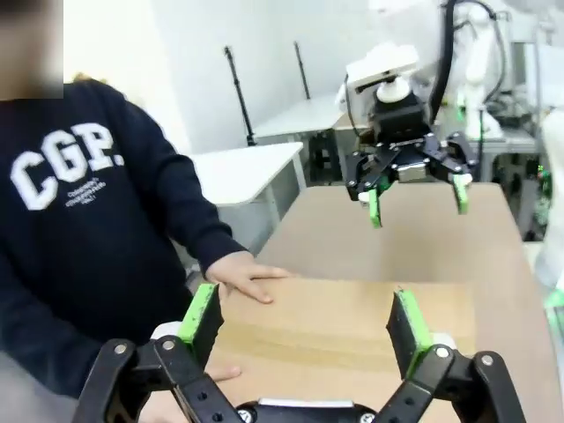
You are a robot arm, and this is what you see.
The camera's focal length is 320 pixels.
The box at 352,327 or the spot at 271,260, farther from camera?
The spot at 271,260.
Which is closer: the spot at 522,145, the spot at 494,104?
The spot at 522,145.
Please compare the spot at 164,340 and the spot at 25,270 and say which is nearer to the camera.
The spot at 164,340.
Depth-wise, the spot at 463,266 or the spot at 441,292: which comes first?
The spot at 441,292.
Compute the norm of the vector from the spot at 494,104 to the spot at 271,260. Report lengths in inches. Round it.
72 inches.
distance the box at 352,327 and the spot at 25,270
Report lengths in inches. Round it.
18 inches.
